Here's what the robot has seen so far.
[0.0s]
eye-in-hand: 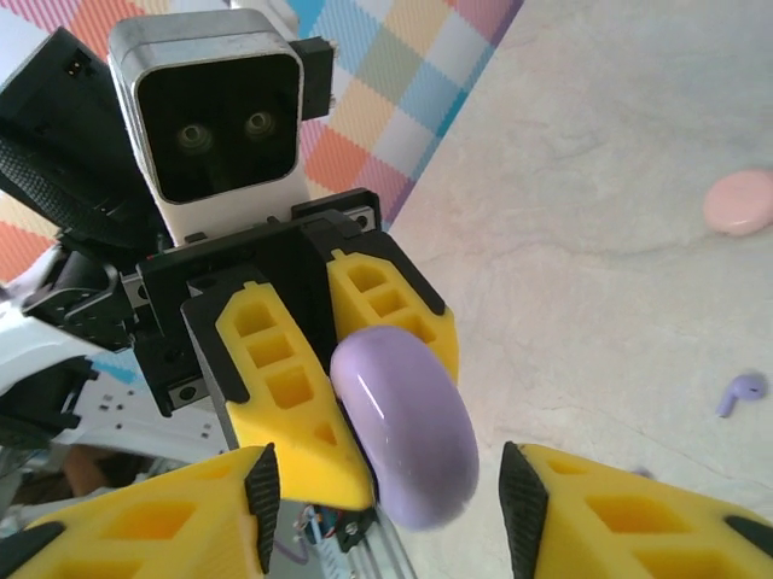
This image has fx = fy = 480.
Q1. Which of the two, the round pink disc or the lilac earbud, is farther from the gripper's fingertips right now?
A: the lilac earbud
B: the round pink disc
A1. B

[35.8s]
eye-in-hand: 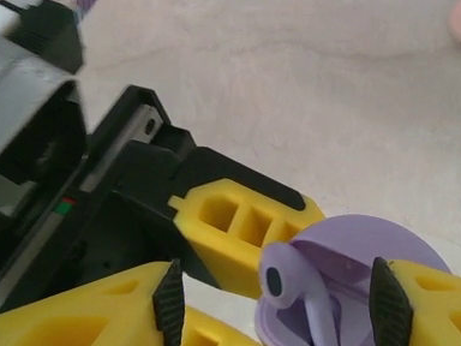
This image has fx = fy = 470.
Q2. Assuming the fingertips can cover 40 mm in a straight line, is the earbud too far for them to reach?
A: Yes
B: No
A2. B

